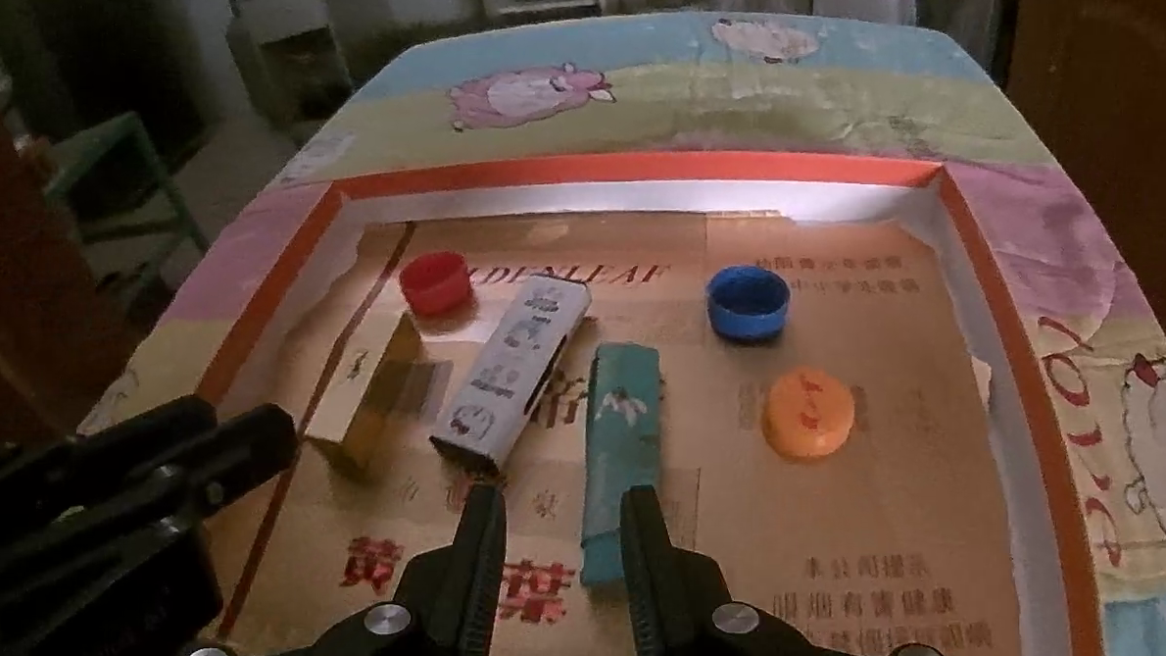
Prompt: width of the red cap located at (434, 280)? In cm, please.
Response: Best guess: 2.9 cm.

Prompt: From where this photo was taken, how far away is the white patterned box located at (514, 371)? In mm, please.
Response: Roughly 203 mm from the viewpoint.

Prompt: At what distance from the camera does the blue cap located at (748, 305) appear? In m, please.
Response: Maybe 0.212 m.

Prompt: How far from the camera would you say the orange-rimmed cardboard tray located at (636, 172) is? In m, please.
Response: I'd say 0.260 m.

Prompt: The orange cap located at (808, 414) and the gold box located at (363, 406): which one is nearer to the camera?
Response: the orange cap

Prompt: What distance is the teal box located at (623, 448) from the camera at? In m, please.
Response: It's roughly 0.177 m from the lens.

